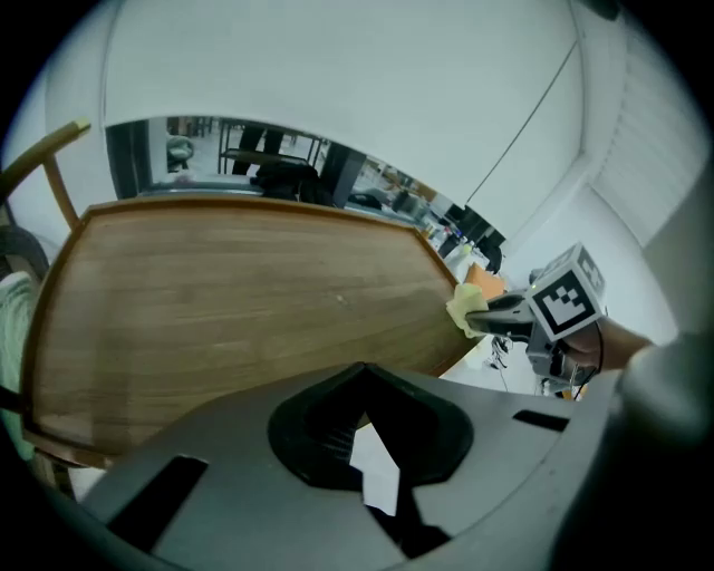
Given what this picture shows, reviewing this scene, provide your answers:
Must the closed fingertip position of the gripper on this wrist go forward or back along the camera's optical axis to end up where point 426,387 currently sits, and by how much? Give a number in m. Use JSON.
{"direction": "back", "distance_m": 0.039}

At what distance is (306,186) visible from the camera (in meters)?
0.574

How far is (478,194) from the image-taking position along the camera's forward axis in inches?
36.34

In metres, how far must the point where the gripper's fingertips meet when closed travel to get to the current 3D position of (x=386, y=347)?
0.072

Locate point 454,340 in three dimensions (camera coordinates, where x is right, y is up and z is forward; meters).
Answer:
(0.143, -0.086, 0.234)

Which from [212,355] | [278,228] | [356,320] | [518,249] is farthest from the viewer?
[518,249]

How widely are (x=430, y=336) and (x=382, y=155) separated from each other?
2.134 feet

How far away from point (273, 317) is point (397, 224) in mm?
318

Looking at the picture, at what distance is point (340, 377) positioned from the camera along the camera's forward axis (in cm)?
8.5

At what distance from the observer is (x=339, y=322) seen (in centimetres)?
17.1

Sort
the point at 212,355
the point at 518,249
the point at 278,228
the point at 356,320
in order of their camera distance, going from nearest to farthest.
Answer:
the point at 212,355
the point at 356,320
the point at 278,228
the point at 518,249

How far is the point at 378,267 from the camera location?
252 mm

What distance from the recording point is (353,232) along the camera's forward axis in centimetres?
27.8

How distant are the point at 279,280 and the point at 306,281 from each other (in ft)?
0.095

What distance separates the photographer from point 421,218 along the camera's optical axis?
1.449m

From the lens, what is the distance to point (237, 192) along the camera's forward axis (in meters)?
0.569

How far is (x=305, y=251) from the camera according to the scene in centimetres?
20.6

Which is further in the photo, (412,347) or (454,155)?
(454,155)

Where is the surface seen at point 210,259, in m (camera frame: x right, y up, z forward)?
(-0.159, 0.027, 0.141)

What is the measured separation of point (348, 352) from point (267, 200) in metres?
0.239

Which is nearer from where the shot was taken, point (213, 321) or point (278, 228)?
point (213, 321)

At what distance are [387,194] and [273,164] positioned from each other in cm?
91.7

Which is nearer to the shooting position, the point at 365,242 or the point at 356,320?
the point at 356,320

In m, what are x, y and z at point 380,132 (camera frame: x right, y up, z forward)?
(0.067, 0.538, 0.471)

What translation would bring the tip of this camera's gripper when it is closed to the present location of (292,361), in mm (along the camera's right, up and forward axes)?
(-66, -12, 19)

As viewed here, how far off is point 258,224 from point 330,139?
46.9 centimetres

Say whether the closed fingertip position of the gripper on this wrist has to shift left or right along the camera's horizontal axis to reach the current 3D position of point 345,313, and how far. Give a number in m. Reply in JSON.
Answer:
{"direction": "left", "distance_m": 0.026}
